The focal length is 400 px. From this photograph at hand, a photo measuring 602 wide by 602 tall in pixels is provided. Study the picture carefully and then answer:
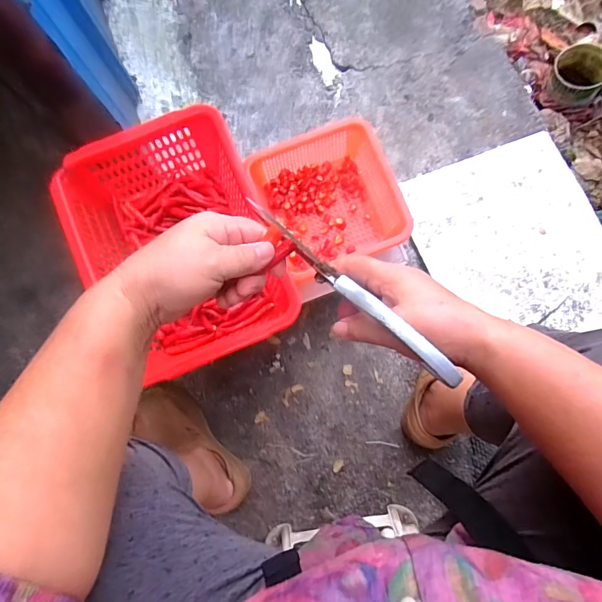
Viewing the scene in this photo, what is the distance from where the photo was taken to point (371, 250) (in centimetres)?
51.4

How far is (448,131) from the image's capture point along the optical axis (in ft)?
2.73

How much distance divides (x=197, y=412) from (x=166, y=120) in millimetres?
468

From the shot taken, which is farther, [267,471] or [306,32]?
[306,32]

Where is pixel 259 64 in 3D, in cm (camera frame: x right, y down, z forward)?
(-8.6, -49.6, 85.1)

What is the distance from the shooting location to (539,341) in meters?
0.26

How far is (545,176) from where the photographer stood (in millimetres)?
794

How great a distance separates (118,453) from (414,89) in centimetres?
88.4

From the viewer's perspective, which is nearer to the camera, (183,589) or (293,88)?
(183,589)

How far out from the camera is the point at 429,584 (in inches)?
8.01

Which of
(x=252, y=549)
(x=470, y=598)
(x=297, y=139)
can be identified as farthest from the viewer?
(x=297, y=139)

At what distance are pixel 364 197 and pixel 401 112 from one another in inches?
15.74

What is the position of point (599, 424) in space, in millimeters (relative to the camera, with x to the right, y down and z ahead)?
(172, 72, 225)

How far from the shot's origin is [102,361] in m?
0.24

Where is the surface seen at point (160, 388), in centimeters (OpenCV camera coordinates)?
(-24.3, 15.2, 69.0)

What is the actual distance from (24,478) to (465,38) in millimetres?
1081

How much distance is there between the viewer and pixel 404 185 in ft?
2.60

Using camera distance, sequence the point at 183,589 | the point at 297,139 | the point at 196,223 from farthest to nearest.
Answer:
the point at 297,139, the point at 183,589, the point at 196,223

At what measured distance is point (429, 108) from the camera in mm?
846

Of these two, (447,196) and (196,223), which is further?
(447,196)

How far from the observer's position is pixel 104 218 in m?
0.53

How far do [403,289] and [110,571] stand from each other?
292 millimetres

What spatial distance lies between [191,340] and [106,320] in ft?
0.85
